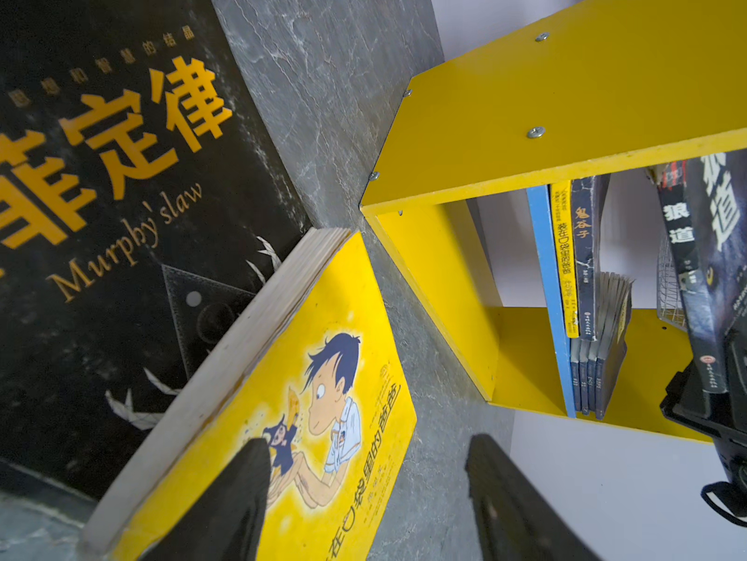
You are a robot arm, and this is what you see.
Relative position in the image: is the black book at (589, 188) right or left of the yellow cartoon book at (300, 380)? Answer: right
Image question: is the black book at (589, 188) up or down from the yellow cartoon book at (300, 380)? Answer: up
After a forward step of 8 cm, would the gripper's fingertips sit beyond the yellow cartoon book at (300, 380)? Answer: yes
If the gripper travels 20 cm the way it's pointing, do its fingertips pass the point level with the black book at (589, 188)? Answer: yes
